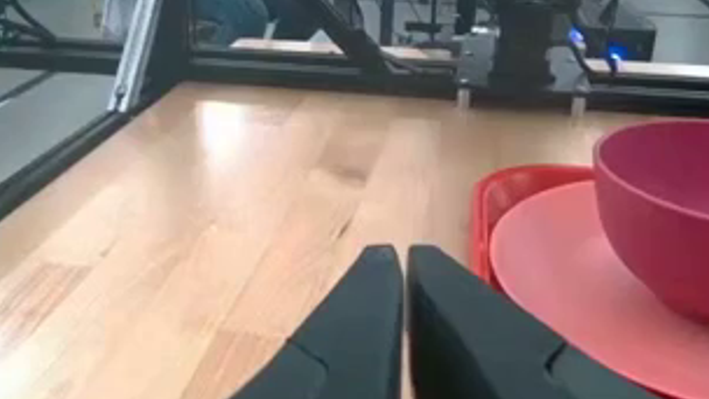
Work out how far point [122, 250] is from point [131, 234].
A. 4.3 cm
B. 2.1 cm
B. 2.1 cm

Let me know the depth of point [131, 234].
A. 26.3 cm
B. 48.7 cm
B. 48.7 cm

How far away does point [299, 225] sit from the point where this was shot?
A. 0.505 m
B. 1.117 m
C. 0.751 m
A. 0.505 m

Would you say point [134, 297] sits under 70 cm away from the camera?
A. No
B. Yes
B. Yes

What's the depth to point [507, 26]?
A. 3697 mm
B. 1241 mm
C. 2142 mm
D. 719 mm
D. 719 mm

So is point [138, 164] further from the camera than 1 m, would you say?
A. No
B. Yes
A. No

